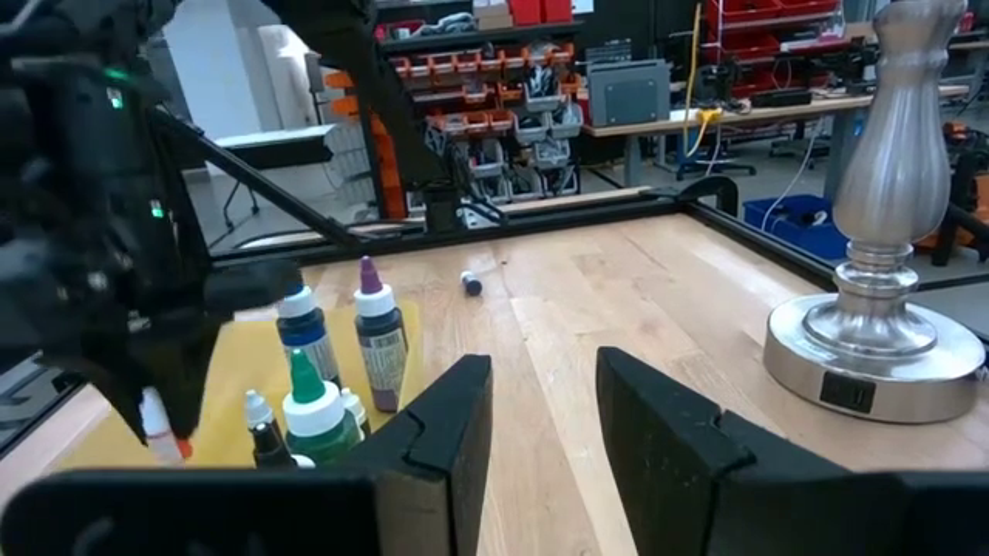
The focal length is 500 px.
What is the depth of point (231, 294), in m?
0.25
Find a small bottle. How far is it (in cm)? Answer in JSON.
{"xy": [317, 447], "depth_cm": 25.0}
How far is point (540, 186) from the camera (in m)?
2.43
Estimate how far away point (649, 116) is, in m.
2.29
